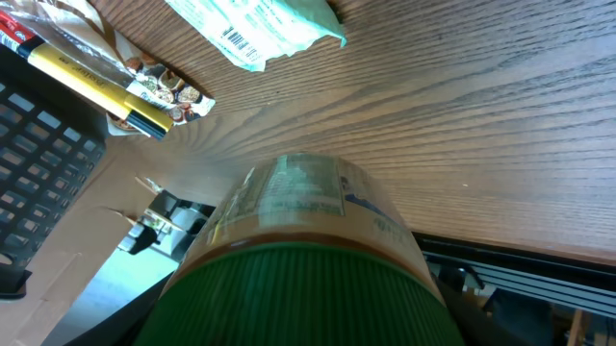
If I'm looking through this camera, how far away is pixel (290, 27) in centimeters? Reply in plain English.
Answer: The estimated depth of pixel (290, 27) from the camera is 14.4 cm.
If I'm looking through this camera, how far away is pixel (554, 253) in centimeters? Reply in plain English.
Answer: The estimated depth of pixel (554, 253) from the camera is 24.4 cm.
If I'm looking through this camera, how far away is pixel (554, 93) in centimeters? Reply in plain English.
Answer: The estimated depth of pixel (554, 93) from the camera is 13.6 cm.
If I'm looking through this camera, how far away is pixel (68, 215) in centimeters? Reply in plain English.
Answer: The estimated depth of pixel (68, 215) from the camera is 78.0 cm.
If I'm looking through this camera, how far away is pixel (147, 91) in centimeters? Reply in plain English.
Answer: The estimated depth of pixel (147, 91) from the camera is 26.4 cm.
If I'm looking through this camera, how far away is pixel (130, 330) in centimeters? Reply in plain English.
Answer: The estimated depth of pixel (130, 330) from the camera is 6.1 cm.
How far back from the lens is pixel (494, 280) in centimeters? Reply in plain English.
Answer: The distance from the camera to pixel (494, 280) comes out to 31.2 cm.
